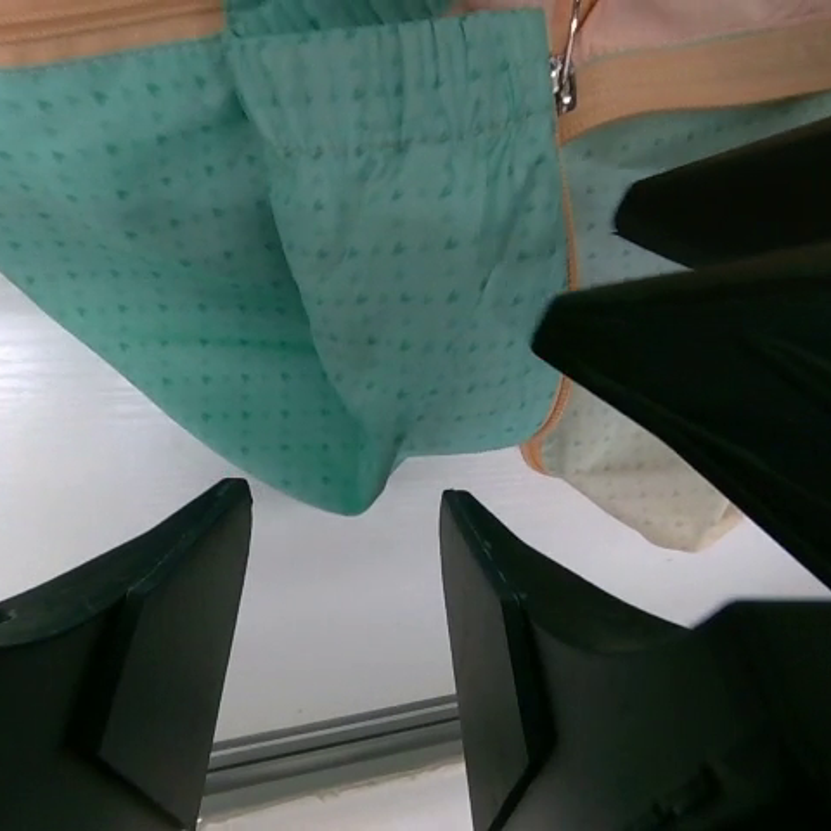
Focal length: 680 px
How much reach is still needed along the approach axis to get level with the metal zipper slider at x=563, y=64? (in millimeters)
90 millimeters

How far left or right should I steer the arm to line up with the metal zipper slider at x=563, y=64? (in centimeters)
5.3 centimeters right

